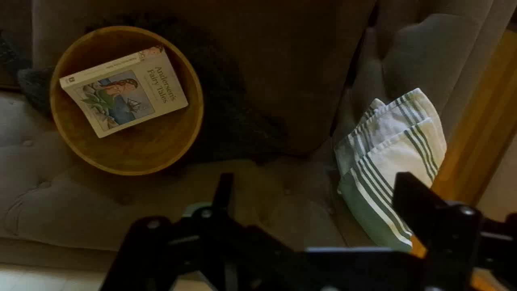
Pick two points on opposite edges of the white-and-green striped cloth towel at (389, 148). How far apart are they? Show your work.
Real span: about 33.3 cm
Endpoints: (362, 226), (410, 91)
Apparent span = sqrt((410 - 362)^2 + (226 - 91)^2) = 143 px
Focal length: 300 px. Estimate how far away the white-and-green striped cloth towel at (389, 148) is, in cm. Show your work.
Depth = focal length * real span / apparent span = 300 * 33.3 / 143 = 69.9 cm
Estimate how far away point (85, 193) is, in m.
0.689
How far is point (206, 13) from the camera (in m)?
0.690
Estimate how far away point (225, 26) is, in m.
0.708
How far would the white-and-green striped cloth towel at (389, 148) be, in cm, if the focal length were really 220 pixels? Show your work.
Depth = focal length * real span / apparent span = 220 * 33.3 / 143 = 51.2 cm
